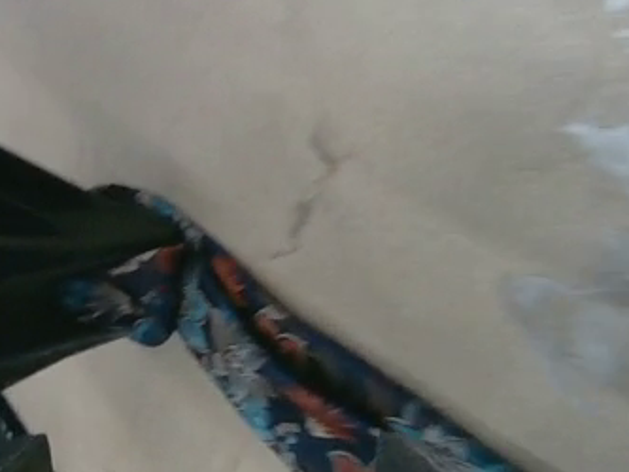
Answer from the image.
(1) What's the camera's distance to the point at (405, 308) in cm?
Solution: 20.3
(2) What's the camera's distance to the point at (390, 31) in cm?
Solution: 19.0
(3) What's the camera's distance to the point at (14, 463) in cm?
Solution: 11.8
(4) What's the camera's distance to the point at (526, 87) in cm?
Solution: 16.6
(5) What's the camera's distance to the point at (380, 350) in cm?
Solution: 21.2
